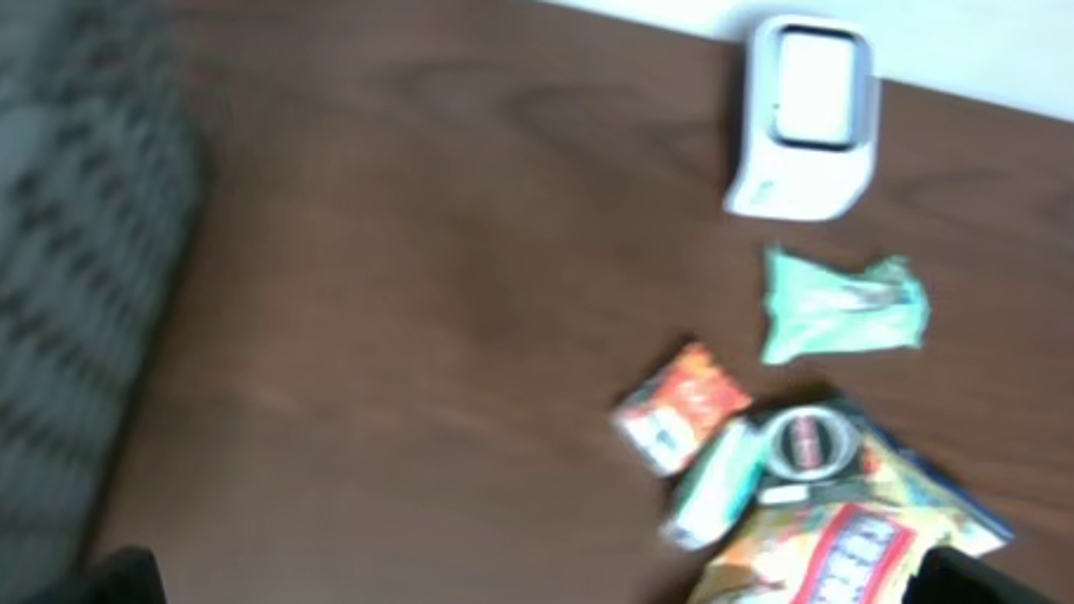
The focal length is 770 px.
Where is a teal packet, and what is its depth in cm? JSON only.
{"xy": [841, 312], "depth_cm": 51.6}
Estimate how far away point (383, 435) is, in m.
0.479
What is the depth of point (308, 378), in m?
0.483
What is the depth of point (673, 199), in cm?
56.3
